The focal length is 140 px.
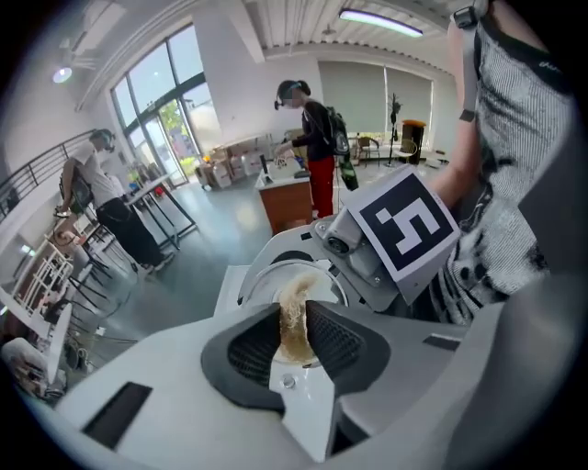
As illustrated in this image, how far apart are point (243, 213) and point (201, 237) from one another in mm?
597

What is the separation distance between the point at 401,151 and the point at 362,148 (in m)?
1.245

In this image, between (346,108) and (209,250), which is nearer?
(209,250)

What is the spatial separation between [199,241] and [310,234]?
1.707 meters

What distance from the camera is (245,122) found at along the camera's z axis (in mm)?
2629

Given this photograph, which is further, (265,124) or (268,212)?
(265,124)

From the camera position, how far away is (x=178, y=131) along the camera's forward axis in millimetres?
2692

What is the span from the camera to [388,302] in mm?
104

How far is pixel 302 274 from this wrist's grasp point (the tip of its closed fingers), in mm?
26

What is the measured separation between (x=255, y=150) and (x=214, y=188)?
124.8cm

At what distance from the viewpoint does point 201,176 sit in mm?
2689

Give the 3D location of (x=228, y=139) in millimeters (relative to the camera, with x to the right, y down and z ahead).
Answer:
(-1547, -2286, 2854)

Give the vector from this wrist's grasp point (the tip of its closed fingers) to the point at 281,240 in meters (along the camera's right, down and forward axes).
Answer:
(-0.019, -0.044, 0.041)

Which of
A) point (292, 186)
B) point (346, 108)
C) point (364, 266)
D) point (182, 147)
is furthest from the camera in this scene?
point (182, 147)

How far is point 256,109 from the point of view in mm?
2454

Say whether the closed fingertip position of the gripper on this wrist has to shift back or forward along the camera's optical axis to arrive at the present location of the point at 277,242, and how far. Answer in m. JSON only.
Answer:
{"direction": "forward", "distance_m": 0.042}

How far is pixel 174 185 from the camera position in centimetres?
371.0

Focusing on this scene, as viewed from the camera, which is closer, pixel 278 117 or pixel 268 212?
pixel 268 212

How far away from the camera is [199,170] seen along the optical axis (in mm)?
2590

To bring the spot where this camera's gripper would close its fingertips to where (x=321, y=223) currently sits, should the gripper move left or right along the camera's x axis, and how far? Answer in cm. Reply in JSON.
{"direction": "right", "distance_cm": 2.1}

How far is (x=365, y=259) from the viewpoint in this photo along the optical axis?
10.9 centimetres

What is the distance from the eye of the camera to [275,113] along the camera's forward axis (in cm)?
253.2

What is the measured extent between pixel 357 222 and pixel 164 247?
223.8cm

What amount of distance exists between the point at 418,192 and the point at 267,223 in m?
1.481

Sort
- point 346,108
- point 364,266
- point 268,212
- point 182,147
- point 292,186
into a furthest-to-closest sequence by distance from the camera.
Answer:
1. point 182,147
2. point 346,108
3. point 268,212
4. point 292,186
5. point 364,266

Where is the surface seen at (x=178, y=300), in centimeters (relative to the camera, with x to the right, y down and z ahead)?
(-95.0, 57.4, 91.2)

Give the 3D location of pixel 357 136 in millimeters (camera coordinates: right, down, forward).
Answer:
(1717, -2512, 3006)
